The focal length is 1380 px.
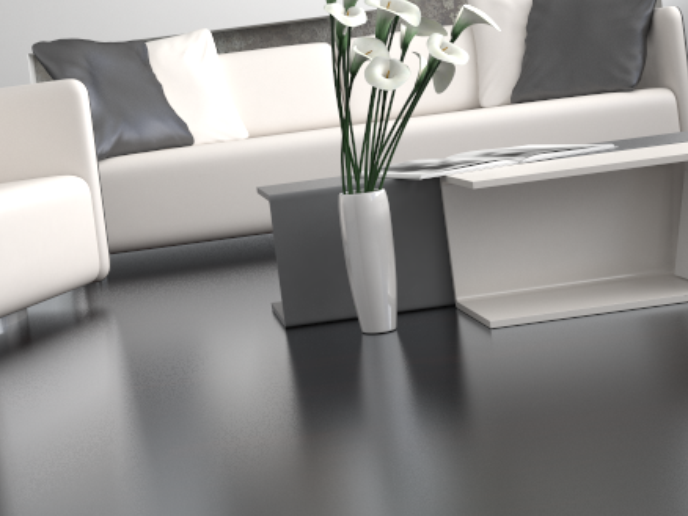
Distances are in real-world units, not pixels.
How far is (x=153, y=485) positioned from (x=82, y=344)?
130 centimetres

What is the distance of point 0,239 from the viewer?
3.50 m

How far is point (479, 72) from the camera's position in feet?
17.7

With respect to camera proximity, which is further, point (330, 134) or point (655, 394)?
point (330, 134)

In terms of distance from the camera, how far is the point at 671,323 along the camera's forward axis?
9.45 ft

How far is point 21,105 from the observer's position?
13.2 feet

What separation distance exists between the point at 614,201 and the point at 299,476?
1.50 metres

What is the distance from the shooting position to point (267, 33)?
7.38 meters

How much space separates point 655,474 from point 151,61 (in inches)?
141

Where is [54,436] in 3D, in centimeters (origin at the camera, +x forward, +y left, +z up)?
(247, 52, -32)

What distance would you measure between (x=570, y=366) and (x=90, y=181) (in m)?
1.87

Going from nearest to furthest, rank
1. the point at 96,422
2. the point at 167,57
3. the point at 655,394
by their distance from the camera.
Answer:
the point at 655,394 < the point at 96,422 < the point at 167,57

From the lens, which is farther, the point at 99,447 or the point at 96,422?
the point at 96,422

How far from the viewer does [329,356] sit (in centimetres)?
291

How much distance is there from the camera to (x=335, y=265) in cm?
327

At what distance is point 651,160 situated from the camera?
9.95ft

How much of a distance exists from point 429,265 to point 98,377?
0.84m

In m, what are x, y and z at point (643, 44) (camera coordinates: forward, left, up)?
(5.01, -1.06, 0.76)

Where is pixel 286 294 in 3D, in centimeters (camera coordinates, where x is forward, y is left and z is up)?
(327, 14, -8)

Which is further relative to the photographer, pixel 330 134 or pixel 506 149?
pixel 330 134

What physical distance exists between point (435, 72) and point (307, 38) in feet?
14.4

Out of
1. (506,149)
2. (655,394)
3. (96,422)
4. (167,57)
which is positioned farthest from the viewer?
(167,57)

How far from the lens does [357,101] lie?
5.34 m
